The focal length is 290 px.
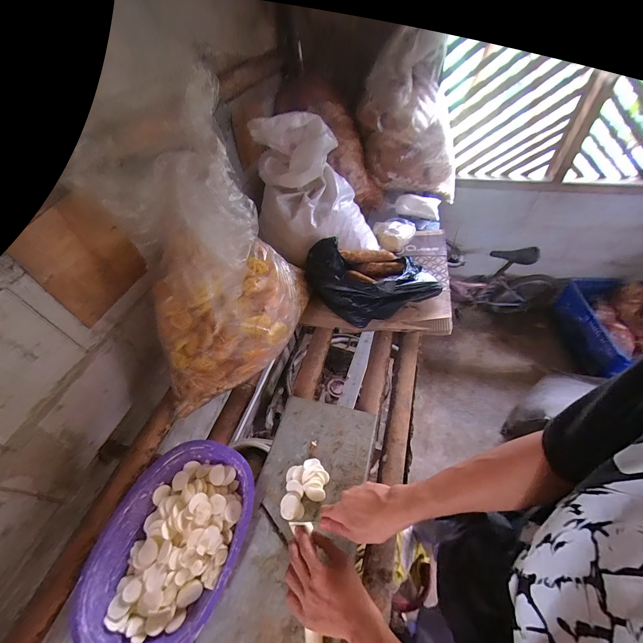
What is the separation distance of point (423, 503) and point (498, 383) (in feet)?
5.092

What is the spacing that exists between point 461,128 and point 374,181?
47.9 centimetres

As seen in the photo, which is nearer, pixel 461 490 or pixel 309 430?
pixel 461 490

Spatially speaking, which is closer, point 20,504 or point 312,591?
point 312,591

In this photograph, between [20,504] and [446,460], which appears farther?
[446,460]

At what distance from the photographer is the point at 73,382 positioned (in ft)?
1.980

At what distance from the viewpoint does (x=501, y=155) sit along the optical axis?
4.519 ft

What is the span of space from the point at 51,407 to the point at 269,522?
47.9 cm

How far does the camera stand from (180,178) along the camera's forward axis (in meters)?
0.476

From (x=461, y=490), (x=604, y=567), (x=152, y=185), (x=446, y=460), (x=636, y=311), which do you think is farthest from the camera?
(x=636, y=311)

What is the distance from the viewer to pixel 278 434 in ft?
2.068

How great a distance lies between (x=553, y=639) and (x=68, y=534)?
0.880 m

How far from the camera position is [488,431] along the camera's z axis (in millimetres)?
1465

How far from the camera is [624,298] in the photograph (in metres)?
1.635

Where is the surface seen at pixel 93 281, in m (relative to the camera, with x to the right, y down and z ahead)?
(-0.479, -0.084, 0.610)

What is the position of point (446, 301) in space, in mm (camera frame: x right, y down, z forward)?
(347, -55, 804)

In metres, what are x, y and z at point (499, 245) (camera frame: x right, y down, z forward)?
(1.004, -0.426, 1.636)

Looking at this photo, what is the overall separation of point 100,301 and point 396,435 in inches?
27.55

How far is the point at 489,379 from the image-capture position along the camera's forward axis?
1689mm

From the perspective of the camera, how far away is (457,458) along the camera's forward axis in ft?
4.600

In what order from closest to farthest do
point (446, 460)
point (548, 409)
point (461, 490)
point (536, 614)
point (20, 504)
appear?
point (536, 614) < point (461, 490) < point (20, 504) < point (548, 409) < point (446, 460)

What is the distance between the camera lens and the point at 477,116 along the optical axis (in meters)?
1.246

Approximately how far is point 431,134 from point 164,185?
0.967m
